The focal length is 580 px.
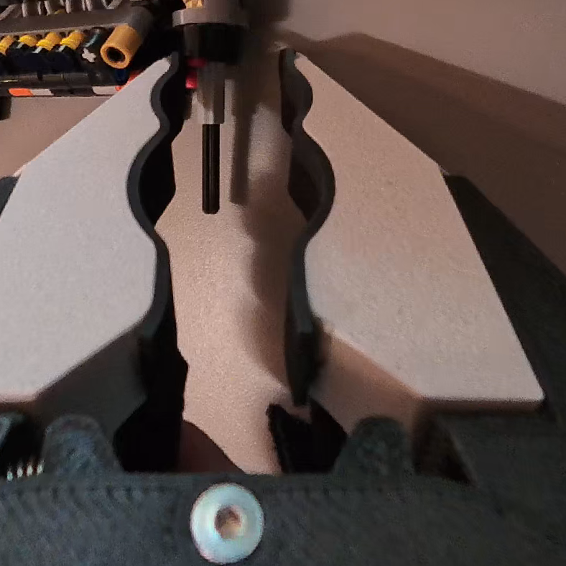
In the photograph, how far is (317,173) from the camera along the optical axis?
9.7 centimetres

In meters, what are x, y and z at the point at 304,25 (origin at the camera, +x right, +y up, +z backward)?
(0.006, 0.068, -0.141)

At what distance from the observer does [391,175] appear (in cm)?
9.5

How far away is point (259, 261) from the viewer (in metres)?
0.159

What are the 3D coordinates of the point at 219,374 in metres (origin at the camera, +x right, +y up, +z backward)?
(-0.018, -0.021, -0.170)

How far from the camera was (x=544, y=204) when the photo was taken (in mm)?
132

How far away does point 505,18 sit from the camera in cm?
12.5

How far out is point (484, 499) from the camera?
0.196 feet

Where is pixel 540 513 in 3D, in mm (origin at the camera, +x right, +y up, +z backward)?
(23, -19, -64)

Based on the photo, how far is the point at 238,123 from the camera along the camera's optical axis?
153 millimetres

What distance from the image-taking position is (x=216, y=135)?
0.143 m

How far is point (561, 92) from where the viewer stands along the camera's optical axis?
4.94 inches
